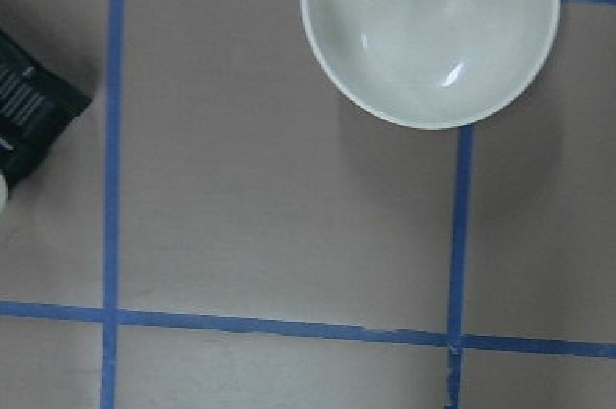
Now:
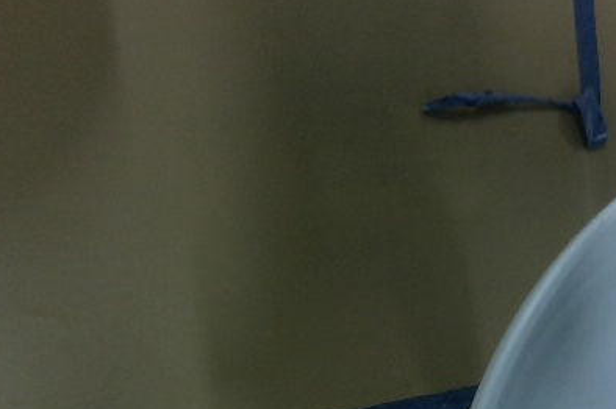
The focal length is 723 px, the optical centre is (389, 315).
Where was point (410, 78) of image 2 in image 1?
out of view
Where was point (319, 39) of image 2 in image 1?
out of view
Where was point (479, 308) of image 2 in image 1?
out of view
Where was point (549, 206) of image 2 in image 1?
out of view
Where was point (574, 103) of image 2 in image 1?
out of view
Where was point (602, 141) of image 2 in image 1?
out of view
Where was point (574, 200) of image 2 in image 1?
out of view
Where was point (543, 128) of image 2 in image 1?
out of view
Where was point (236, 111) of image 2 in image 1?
out of view
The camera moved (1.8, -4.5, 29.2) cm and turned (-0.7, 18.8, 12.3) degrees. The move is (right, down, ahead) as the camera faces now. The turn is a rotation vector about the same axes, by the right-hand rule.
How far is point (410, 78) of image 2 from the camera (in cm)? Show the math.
Same point in image 1: out of view, so can't triangulate
Depth by eye ≈ 24.6 cm
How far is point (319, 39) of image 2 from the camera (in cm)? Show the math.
Same point in image 1: out of view, so can't triangulate
Depth by eye ≈ 23.5 cm
